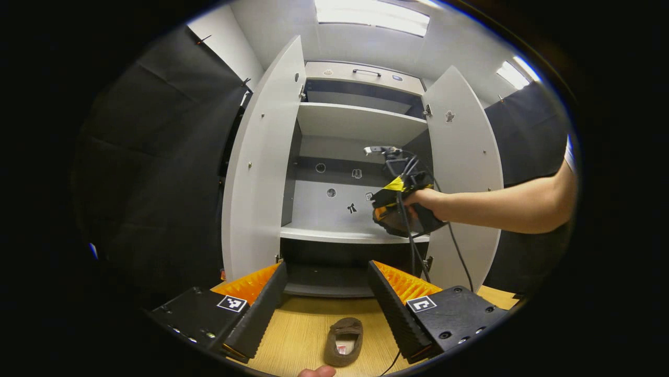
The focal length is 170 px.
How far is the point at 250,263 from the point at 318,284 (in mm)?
303

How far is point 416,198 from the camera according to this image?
333mm

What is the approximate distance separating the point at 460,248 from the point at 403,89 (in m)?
0.730

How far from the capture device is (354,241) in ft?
1.436

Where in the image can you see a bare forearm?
(501, 203)

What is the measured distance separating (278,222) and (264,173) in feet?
0.610

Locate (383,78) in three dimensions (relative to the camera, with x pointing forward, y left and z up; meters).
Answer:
(0.567, -0.224, 0.564)

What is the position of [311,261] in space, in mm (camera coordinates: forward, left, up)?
(676, 99, -361)

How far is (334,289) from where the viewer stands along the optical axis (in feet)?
1.393

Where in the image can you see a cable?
(413, 247)

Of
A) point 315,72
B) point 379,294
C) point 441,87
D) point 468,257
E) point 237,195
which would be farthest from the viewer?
point 315,72

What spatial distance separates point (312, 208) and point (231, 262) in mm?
576

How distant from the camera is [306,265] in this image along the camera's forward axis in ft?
2.045

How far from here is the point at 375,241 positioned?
0.438 metres

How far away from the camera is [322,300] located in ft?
1.608

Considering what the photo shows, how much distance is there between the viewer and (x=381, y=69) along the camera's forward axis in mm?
569

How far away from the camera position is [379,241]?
0.439 meters

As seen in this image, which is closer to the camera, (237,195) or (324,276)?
(237,195)

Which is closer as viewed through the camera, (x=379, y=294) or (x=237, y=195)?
(x=379, y=294)
